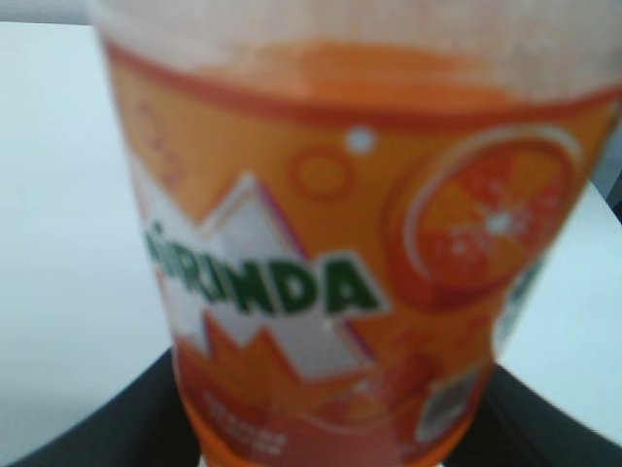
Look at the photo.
Prompt: How far back from the lens is the spot at (106, 348)? I need it in centimetres.
Response: 19.8 cm.

Prompt: Say which is nearer to the lens: the spot at (577, 315) or the spot at (87, 125).
Response: The spot at (577, 315).

Prompt: How far are the spot at (106, 348) and the spot at (577, 315) from each other? I need it in centimetres.
Response: 20.9 cm.

